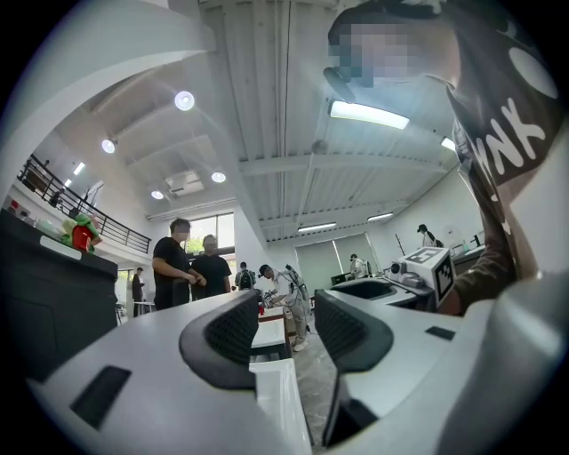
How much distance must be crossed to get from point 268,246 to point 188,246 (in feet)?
11.885

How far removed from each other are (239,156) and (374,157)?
7.596ft

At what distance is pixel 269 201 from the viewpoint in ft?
9.392

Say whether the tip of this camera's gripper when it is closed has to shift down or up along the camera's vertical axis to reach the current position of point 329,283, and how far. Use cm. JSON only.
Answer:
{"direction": "down", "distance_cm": 220.4}

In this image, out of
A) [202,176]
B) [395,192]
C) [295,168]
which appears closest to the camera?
[295,168]

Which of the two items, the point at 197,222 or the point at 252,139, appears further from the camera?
the point at 197,222

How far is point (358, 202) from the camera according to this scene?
3623 millimetres

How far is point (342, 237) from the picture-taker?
5.594 meters

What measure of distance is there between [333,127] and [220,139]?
4.651 ft

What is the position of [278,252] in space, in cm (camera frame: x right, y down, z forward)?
(-28.2, 106.4, 508.4)

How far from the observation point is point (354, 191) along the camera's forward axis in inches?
120.58

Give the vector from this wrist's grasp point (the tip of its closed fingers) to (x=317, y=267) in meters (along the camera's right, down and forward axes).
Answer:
(1.241, 1.629, 4.948)

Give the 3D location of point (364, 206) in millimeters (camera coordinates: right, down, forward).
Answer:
(2480, -589, 3844)

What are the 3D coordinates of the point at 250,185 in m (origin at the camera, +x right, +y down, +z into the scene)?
(-0.626, -0.702, 2.252)

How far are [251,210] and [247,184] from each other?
22.34 inches

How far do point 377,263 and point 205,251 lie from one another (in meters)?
6.293

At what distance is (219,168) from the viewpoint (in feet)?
15.025

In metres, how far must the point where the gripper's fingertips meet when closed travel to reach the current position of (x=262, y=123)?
1.760

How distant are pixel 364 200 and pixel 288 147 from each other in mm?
2982

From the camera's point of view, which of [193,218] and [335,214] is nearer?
[335,214]

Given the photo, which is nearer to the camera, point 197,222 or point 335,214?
point 335,214

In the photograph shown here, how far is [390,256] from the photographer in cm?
516.4

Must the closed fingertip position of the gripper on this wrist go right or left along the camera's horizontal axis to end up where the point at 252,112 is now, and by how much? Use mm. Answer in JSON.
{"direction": "left", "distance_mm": 377}

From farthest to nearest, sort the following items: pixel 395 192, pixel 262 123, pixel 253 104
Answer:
pixel 395 192 > pixel 262 123 > pixel 253 104

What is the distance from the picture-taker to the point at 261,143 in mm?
1581

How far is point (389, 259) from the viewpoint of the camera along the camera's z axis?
16.796 ft

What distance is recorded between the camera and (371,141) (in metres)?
1.760
